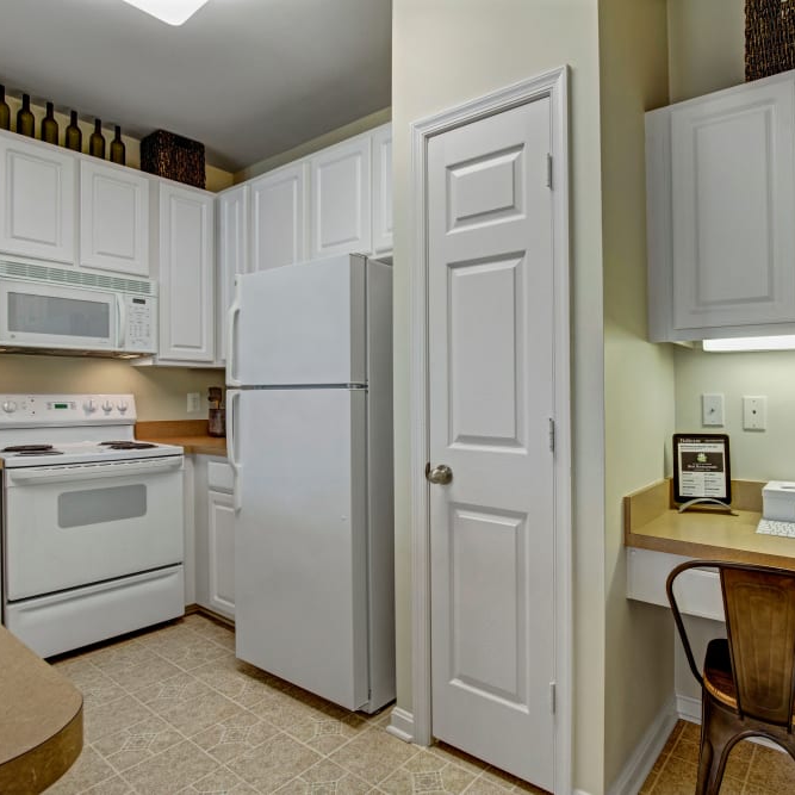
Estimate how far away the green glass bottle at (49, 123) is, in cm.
302.1
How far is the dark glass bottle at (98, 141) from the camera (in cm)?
319.3
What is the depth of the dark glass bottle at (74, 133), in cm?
309.4
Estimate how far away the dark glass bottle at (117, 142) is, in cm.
329.3
